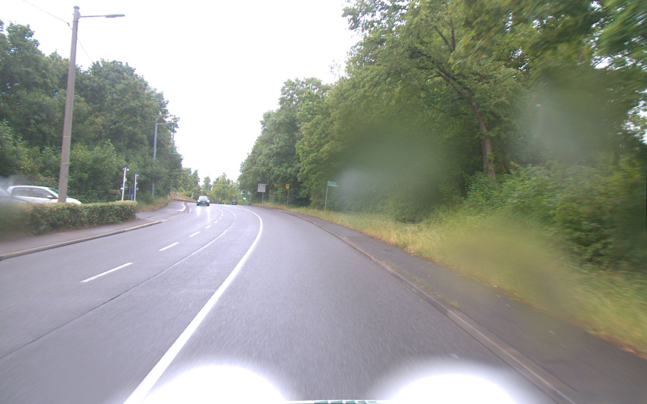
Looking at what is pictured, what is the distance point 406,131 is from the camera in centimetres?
2425

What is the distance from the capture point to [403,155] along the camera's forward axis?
23.8 metres

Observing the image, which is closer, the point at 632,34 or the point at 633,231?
the point at 632,34

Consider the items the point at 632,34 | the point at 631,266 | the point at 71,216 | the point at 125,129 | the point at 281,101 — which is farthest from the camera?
the point at 281,101

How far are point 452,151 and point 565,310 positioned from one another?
695 inches

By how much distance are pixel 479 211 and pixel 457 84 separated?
4878 millimetres

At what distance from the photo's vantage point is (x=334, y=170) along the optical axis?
2019 inches

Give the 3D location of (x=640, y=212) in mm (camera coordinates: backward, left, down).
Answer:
(-10194, -5830, 247)

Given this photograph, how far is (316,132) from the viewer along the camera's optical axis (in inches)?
1894

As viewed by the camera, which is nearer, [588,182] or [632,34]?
[632,34]

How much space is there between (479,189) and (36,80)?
1570 inches

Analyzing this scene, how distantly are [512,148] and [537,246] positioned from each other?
33.0ft

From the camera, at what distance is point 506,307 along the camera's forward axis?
742cm

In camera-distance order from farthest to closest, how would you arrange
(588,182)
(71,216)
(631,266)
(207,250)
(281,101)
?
(281,101)
(71,216)
(207,250)
(588,182)
(631,266)

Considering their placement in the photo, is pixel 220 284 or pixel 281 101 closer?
pixel 220 284

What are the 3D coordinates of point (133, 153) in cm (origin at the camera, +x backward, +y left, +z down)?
(-5550, 1989, -439)

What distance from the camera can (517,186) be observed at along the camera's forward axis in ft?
61.4

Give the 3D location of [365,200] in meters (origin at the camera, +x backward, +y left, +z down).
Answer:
(-45.09, -3.01, 0.14)

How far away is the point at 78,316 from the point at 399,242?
1155 cm

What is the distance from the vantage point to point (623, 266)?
422 inches

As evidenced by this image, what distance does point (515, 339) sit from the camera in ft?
18.8

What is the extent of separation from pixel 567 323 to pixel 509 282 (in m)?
2.37

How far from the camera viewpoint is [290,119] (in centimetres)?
7261
